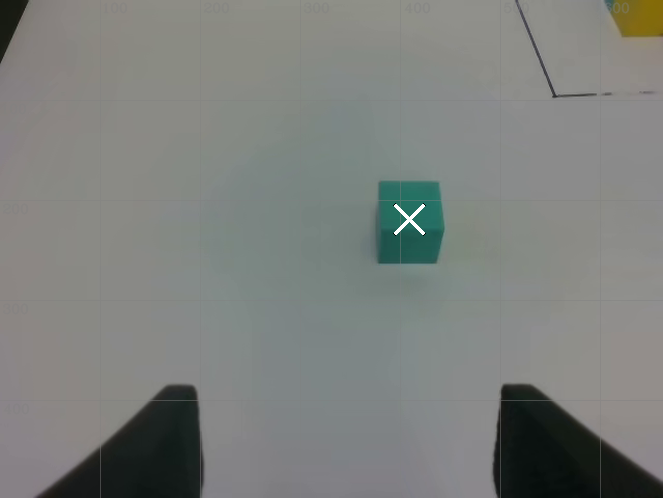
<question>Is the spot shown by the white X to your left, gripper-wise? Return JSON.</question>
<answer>{"result": false}</answer>
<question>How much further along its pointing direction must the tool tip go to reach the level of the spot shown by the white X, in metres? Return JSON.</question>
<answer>{"result_m": 0.270}</answer>
